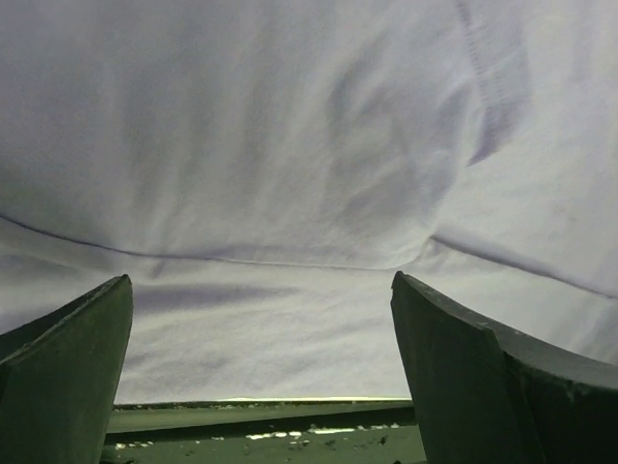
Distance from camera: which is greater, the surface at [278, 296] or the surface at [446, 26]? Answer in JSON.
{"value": "surface at [278, 296]"}

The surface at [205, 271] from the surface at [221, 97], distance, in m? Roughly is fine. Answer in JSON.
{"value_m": 0.07}

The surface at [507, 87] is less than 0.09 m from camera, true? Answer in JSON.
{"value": false}

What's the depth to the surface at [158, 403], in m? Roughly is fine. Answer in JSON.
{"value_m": 0.21}

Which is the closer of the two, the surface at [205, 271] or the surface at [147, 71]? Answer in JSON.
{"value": "surface at [147, 71]"}

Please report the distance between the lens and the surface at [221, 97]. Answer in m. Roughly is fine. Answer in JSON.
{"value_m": 0.15}

